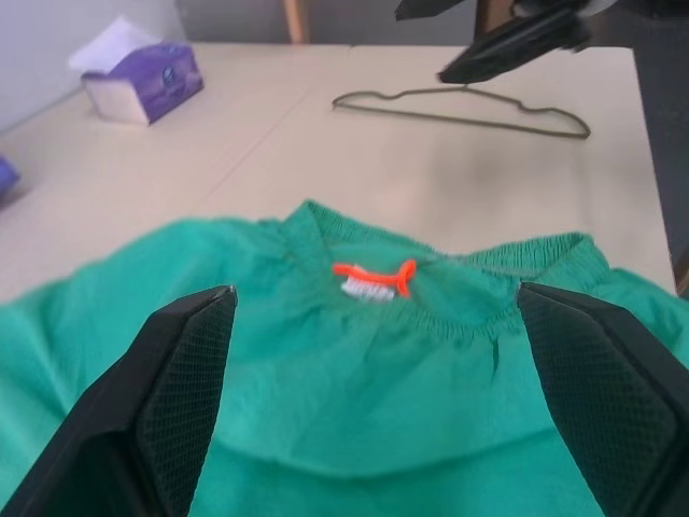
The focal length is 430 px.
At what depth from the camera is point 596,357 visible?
7.2cm

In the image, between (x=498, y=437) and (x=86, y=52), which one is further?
(x=86, y=52)

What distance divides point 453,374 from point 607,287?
0.100m

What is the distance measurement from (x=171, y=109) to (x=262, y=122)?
0.158 meters

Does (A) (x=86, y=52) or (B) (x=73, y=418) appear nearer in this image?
(B) (x=73, y=418)

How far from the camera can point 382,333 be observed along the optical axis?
236 mm

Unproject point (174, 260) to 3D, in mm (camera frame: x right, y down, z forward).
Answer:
(-119, 1, 294)

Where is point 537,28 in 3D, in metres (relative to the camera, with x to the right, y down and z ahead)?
(0.112, -0.135, 0.245)

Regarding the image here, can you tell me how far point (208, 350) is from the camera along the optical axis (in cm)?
8.4

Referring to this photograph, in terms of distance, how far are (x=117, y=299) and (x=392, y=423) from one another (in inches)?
7.47

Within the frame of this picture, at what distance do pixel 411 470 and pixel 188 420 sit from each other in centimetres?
14.4

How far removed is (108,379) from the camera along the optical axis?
2.49 inches

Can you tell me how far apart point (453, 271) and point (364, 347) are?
76 mm

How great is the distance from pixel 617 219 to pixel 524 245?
89mm

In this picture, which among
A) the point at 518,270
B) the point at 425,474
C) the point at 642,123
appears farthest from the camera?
the point at 642,123

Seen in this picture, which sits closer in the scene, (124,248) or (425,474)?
(425,474)

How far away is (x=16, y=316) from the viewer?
0.819 ft

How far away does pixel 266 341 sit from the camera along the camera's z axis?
24.6cm

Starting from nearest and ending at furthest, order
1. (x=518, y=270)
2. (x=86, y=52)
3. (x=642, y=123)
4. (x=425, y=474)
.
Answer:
(x=425, y=474) → (x=518, y=270) → (x=642, y=123) → (x=86, y=52)

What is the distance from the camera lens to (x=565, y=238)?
0.256 meters

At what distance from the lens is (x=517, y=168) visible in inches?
14.39

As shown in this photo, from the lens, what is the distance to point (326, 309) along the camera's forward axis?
261mm

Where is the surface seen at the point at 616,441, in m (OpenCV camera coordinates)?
(0.044, 0.030, 0.068)
